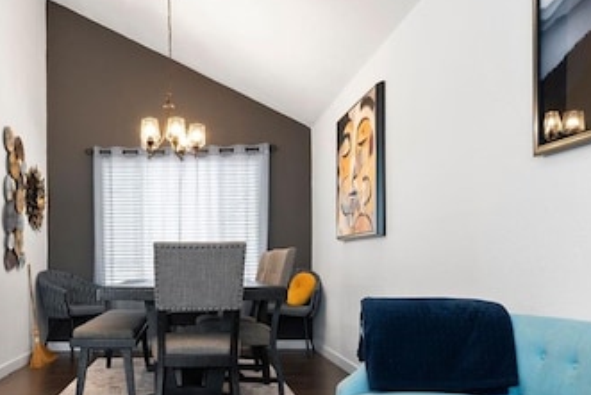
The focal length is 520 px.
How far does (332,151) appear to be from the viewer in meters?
5.14

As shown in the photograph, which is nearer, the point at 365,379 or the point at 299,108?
the point at 365,379

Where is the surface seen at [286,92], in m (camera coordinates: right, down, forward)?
(-0.13, -1.01, 5.39)

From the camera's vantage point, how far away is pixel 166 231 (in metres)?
5.65

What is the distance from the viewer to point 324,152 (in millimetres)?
5479

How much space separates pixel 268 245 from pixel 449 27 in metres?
3.29

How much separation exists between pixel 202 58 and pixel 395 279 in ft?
10.4

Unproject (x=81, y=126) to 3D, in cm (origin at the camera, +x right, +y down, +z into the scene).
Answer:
(-237, -80, 560)

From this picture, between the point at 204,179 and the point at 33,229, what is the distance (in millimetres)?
1916

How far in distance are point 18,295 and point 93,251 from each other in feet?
4.15

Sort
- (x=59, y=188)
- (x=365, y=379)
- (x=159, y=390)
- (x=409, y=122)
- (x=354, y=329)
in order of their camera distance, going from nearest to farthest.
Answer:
(x=365, y=379) → (x=159, y=390) → (x=409, y=122) → (x=354, y=329) → (x=59, y=188)

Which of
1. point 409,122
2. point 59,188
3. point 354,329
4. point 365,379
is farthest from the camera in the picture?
point 59,188

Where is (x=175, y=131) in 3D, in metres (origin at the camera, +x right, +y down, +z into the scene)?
(-0.98, -0.53, 4.21)

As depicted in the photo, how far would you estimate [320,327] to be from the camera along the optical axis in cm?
540

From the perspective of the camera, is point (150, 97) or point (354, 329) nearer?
point (354, 329)

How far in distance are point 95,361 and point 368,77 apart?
3350 millimetres

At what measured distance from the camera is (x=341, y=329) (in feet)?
15.2

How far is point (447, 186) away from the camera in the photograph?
2.97m

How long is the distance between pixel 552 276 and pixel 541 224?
0.21m

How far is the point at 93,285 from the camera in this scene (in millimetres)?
5245

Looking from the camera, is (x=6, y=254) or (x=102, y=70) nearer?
(x=6, y=254)

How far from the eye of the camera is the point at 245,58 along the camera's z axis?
506 cm

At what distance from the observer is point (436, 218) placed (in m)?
3.08
